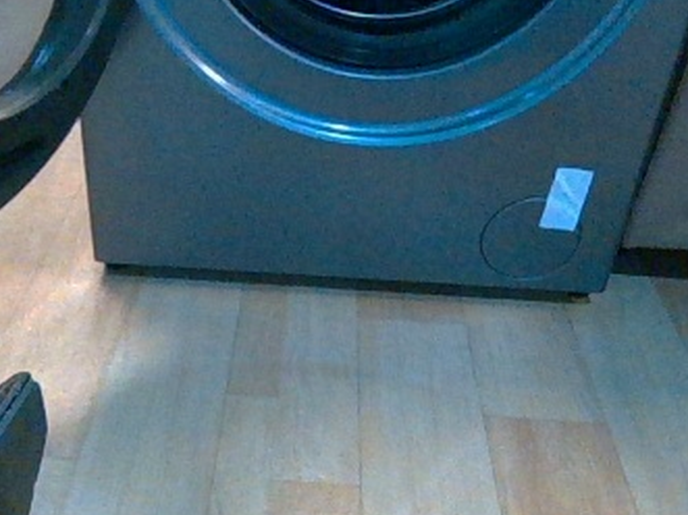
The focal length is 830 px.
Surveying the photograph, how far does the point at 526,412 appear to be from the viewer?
0.909 m

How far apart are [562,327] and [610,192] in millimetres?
182

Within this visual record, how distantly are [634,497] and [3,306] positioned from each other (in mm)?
734

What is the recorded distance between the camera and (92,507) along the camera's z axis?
0.756 metres

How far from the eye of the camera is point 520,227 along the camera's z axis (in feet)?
3.198

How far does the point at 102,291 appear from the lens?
1.014m

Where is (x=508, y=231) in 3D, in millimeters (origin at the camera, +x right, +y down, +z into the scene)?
(190, -30, 977)

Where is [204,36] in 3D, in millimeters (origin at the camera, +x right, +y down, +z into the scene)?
(-143, -226, 839)

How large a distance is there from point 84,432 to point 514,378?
18.61 inches

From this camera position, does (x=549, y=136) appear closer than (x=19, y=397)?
No

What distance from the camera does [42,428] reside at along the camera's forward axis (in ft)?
0.332

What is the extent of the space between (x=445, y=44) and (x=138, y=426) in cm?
50.5

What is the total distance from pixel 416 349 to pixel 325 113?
29.5cm

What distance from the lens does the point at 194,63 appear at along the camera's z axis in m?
0.851

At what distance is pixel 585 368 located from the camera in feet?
3.188

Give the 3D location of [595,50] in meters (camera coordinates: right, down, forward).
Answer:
(0.253, -0.209, 0.850)

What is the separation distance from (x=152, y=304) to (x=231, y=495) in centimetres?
30.3

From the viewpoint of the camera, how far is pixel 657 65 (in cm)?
86.1

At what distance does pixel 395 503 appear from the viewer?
2.609ft

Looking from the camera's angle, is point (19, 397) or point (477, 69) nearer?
point (19, 397)
